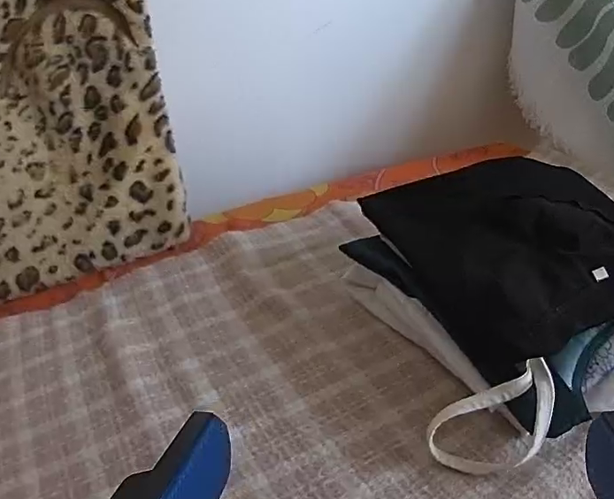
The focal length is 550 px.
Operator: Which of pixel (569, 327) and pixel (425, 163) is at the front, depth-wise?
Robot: Pixel (569, 327) is closest.
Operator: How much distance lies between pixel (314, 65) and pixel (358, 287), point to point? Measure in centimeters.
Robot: They're about 34.8 centimetres apart.
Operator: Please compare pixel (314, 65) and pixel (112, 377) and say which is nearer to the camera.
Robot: Pixel (112, 377).
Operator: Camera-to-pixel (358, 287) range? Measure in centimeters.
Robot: I'd estimate 43.9 centimetres.
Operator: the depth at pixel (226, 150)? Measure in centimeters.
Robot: 65.9 centimetres.
